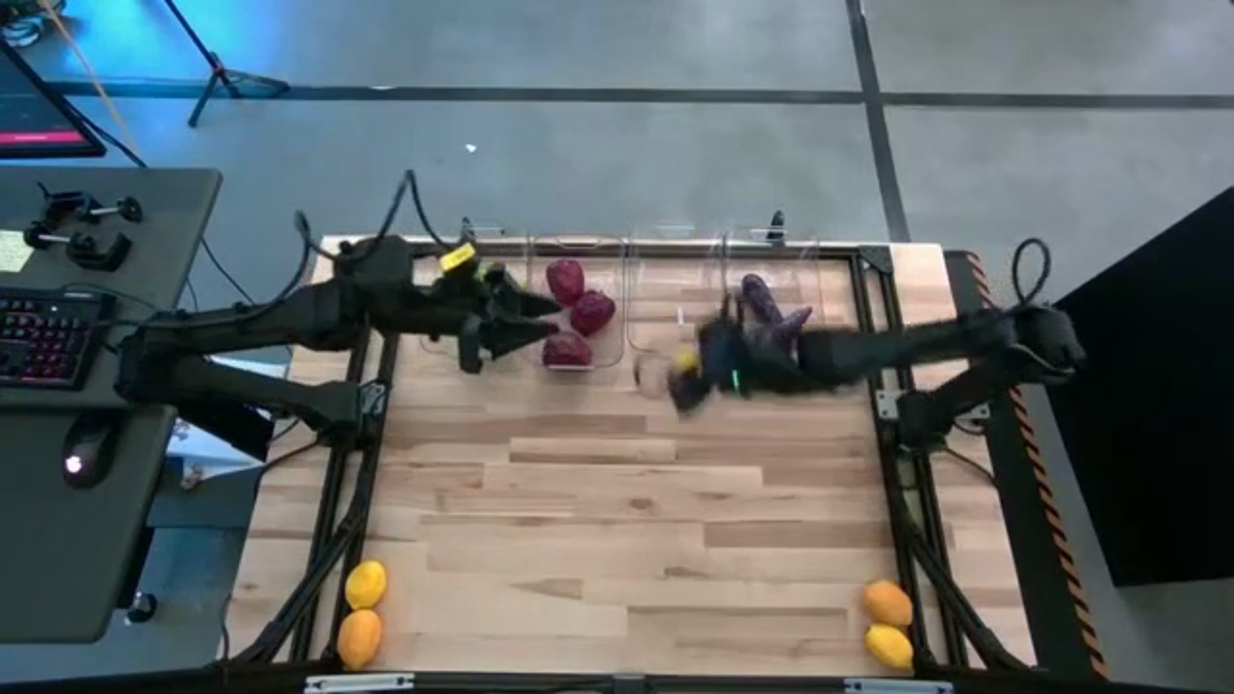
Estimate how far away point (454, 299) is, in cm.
66.1
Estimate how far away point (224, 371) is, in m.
0.79
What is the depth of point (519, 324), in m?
0.66
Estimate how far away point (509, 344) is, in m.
0.67
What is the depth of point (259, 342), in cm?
68.2
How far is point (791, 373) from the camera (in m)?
0.73
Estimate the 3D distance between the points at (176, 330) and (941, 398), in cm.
95.6
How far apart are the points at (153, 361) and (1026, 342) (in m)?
0.98
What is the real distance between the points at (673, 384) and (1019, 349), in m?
0.39
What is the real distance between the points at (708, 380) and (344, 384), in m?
0.54
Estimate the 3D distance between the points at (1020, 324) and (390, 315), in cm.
71.6
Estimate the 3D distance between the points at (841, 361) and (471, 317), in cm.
41.7
